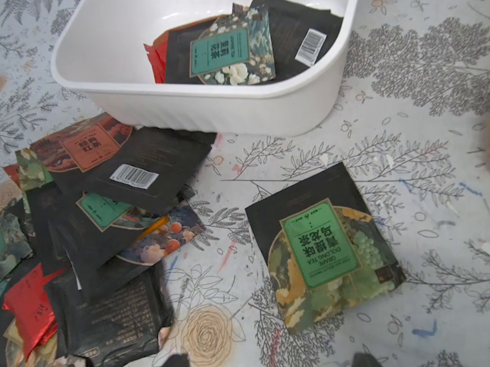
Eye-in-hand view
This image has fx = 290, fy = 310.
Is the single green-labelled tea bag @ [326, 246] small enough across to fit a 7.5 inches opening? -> yes
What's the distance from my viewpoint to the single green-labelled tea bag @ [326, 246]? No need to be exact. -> 19 centimetres
